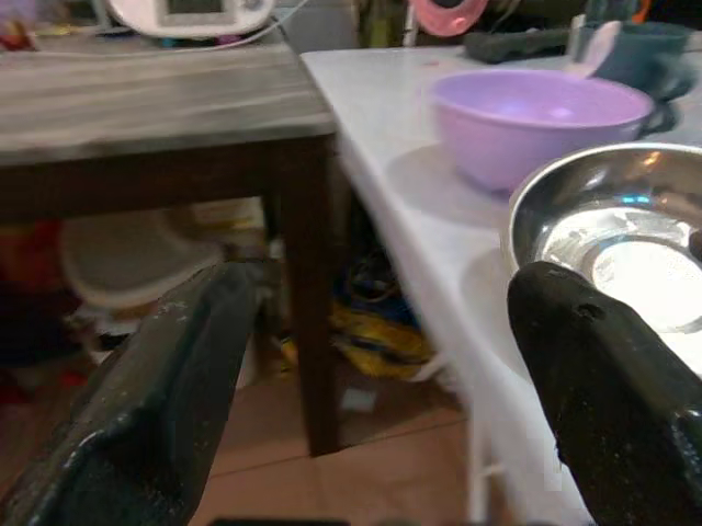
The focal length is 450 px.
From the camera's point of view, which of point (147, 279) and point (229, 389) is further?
point (147, 279)

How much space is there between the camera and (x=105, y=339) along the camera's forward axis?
0.844m

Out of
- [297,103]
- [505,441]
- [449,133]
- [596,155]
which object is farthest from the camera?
[297,103]

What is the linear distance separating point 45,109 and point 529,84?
0.479m

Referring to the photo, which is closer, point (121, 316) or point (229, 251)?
point (121, 316)

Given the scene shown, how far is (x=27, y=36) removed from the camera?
75.8 centimetres

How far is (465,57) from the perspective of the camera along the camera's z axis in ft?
2.197

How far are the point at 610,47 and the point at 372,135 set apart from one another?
0.193m

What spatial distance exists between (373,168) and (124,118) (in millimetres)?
270

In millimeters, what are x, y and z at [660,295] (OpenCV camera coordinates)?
(147, 17, 211)

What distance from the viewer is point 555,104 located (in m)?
0.335

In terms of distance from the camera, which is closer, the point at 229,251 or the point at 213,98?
the point at 213,98

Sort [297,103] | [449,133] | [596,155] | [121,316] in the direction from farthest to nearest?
[121,316]
[297,103]
[449,133]
[596,155]

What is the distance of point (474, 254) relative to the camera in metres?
0.254

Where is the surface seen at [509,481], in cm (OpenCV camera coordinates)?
(6.0, 8.4, 16.9)

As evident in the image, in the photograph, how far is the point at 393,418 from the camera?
0.951 metres

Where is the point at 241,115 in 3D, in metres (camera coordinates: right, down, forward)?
(-0.111, -0.147, 0.454)

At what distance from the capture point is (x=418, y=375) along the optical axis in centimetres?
81.8

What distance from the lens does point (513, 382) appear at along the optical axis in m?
0.180

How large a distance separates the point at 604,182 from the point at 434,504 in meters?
0.763

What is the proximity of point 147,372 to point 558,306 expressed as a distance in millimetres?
68

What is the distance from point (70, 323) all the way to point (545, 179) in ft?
3.740

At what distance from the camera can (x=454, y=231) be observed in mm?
273
